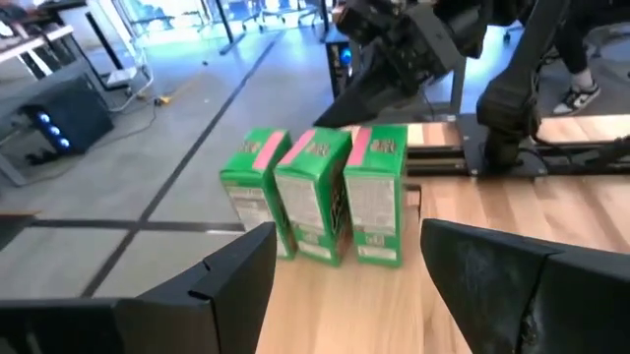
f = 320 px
How far ahead of the fingertips, in the direction they point, is the green box located at 309,168? Answer in a sentence.
=> In the pointing direction, the distance still to close between the jaws and the green box located at 309,168 is 148 millimeters.
which way to nudge the arm for the green box located at 309,168, left or right
Answer in a sentence.
=> To reach the green box located at 309,168, the hand has to go left.
